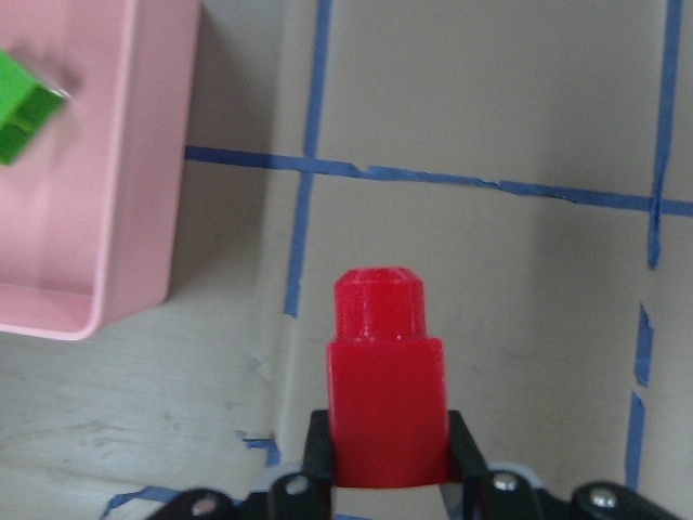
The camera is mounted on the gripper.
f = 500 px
Query: How much jaw opening does the red block at 386,401 require? Report lengths in cm.
Result: 3.3 centimetres
Query: How long is the red block at 386,401 at its longest point? Report lengths in cm.
Result: 6.2 centimetres
Query: The red block at 386,401 is how far from the camera? Report lengths in cm.
Result: 13.9 centimetres
